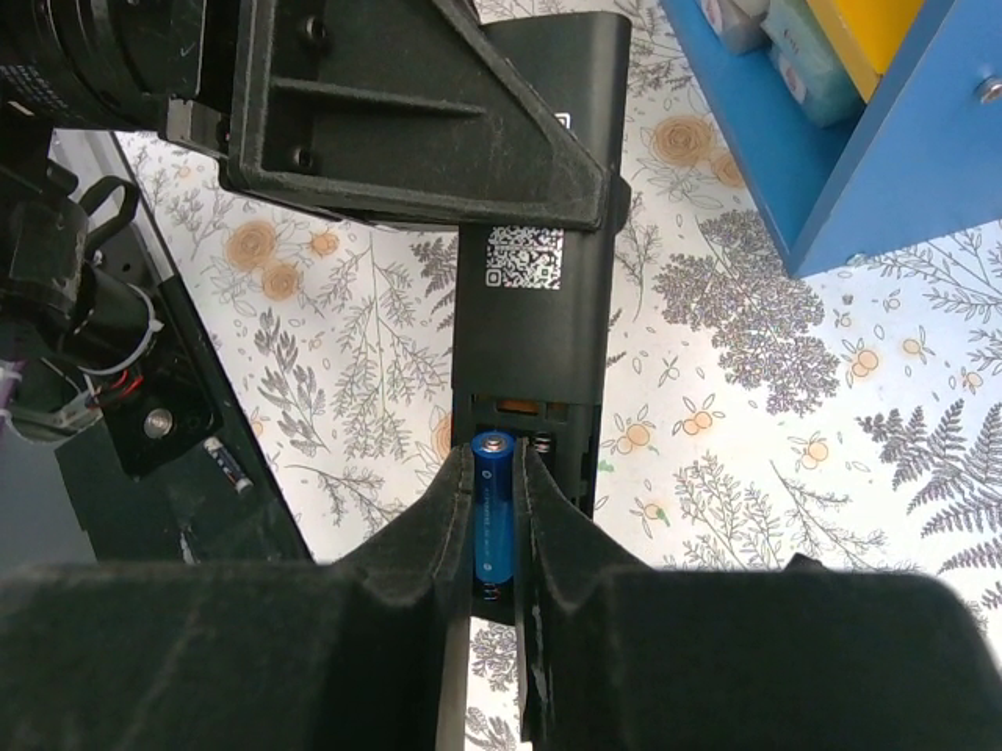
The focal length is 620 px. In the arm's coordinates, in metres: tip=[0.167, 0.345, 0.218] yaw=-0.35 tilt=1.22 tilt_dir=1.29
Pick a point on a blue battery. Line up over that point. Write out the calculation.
Blue battery: pixel (493, 524)
Spot straight below the gripper: (495, 461)
Error right in the picture: about 0.000 m
Error up in the picture: about -0.015 m
Picture right, in the arm's axes = (cos(yaw), sin(yaw)) = (cos(-0.35), sin(-0.35)) = (0.939, -0.343)
Picture up, in the arm's axes = (-sin(yaw), cos(yaw)) = (0.343, 0.939)
Move = error right * picture right + error up * picture up = 0.000 * (0.939, -0.343) + (-0.015) * (0.343, 0.939) = (-0.005, -0.014) m
Goal = tip + move = (0.167, 0.345) + (-0.005, -0.014) = (0.162, 0.331) m
Length of the move = sqrt((-0.005)^2 + (-0.014)^2) = 0.015 m
Already lined up (within 0.02 m)? 0.015 < 0.02, so yes
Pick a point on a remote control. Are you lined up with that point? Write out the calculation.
Remote control: pixel (533, 335)
Spot straight below the gripper: (495, 461)
Error right in the picture: about 0.011 m
Error up in the picture: about 0.028 m
Picture right, in the arm's axes = (cos(yaw), sin(yaw)) = (cos(-0.35), sin(-0.35)) = (0.939, -0.343)
Picture up, in the arm's axes = (-sin(yaw), cos(yaw)) = (0.343, 0.939)
Move = error right * picture right + error up * picture up = 0.011 * (0.939, -0.343) + 0.028 * (0.343, 0.939) = (0.020, 0.023) m
Goal = tip + move = (0.167, 0.345) + (0.020, 0.023) = (0.187, 0.368) m
Length of the move = sqrt(0.020^2 + 0.023^2) = 0.030 m
Lined up (within 0.02 m)? 0.030 >= 0.02, so no
